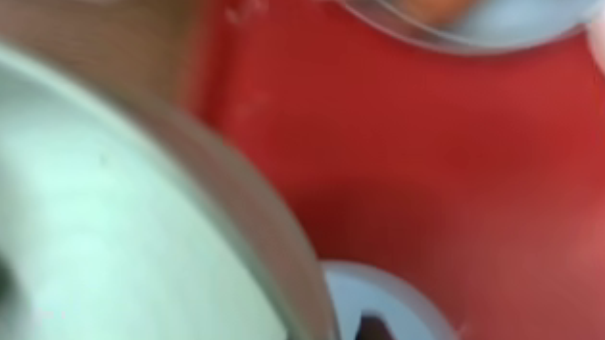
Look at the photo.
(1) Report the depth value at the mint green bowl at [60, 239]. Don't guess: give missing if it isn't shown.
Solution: 113mm
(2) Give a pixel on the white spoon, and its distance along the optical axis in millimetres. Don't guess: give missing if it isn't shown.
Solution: missing
